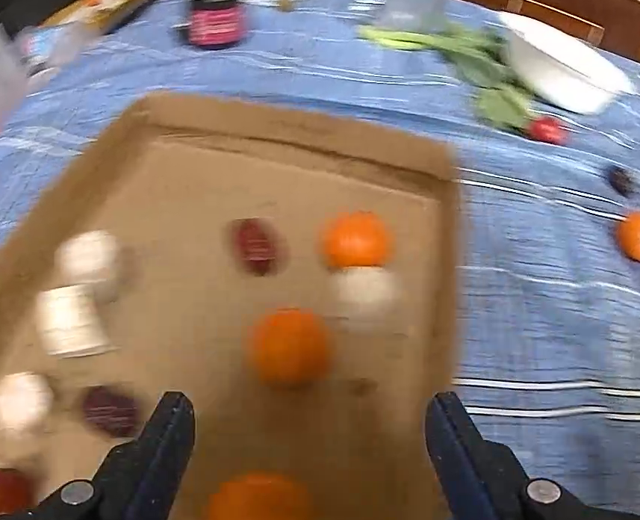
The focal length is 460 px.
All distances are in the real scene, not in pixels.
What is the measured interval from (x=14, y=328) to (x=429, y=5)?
17.85 inches

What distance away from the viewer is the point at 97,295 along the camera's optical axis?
19.6cm

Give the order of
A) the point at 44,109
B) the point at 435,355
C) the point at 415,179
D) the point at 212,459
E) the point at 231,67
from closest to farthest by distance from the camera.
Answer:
1. the point at 212,459
2. the point at 435,355
3. the point at 415,179
4. the point at 44,109
5. the point at 231,67

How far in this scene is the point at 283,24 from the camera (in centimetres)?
44.4

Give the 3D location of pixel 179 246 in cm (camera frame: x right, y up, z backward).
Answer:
(-7.4, 0.7, -23.3)

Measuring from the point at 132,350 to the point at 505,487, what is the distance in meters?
0.17

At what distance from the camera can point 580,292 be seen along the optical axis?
24.2 centimetres

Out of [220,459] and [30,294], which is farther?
[30,294]

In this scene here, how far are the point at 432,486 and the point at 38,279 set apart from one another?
206mm

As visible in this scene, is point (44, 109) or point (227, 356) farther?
point (44, 109)

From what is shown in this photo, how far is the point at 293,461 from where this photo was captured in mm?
168

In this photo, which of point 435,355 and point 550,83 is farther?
point 550,83

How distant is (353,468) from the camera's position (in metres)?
0.17

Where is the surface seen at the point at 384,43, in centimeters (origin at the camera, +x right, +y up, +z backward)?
(6.5, 21.8, -42.3)

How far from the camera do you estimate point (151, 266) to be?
223mm

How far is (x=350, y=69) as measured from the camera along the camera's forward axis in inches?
15.14

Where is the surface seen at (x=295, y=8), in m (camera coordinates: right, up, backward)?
(-0.027, 0.291, -0.474)

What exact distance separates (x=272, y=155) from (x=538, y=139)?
0.689 feet

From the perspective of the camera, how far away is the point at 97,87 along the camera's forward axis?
12.78 inches

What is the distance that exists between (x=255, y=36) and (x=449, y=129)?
0.23 m

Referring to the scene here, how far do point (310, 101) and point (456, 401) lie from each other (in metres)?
0.25

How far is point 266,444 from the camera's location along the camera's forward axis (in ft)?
0.56

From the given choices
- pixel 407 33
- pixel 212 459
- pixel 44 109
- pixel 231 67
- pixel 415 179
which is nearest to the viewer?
pixel 212 459
